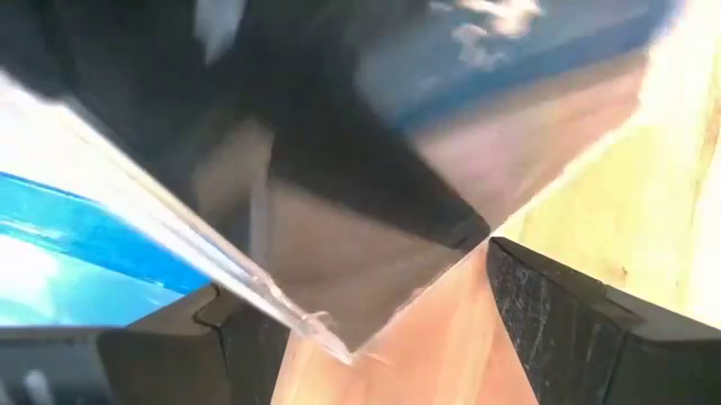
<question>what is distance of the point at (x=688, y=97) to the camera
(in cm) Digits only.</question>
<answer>12.1</answer>
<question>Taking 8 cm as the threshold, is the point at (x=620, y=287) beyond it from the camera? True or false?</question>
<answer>True.</answer>
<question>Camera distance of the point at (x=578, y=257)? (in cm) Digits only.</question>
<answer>10.9</answer>
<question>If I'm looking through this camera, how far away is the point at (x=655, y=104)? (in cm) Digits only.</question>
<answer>12.1</answer>
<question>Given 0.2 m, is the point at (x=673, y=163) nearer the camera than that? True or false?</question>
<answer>True.</answer>
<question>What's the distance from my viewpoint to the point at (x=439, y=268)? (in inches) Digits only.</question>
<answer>4.4</answer>
